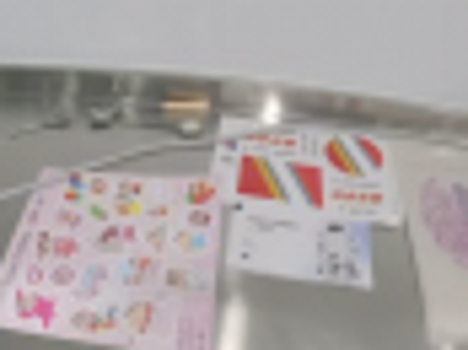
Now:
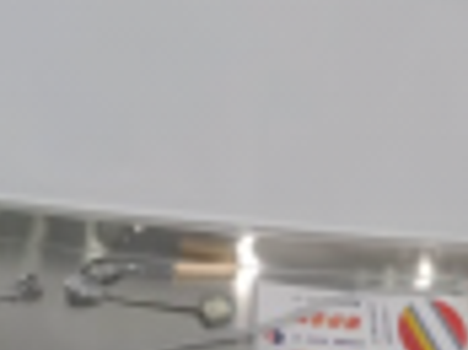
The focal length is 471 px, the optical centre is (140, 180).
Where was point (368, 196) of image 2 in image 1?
[296, 54]
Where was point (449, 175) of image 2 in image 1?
[356, 39]
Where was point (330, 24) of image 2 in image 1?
out of view
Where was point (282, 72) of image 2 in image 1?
out of view
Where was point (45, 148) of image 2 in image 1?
[76, 24]
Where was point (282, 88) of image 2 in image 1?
out of view
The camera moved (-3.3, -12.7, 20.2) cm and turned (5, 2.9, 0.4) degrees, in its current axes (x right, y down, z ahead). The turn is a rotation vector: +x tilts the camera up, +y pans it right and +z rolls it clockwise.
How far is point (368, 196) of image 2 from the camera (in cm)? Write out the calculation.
Same point in image 1: (296, 54)
Lens distortion: too large to triangulate
Estimated depth ≈ 38.5 cm
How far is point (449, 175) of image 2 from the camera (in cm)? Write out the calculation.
Same point in image 1: (356, 39)
Lens distortion: too large to triangulate
Estimated depth ≈ 35.7 cm
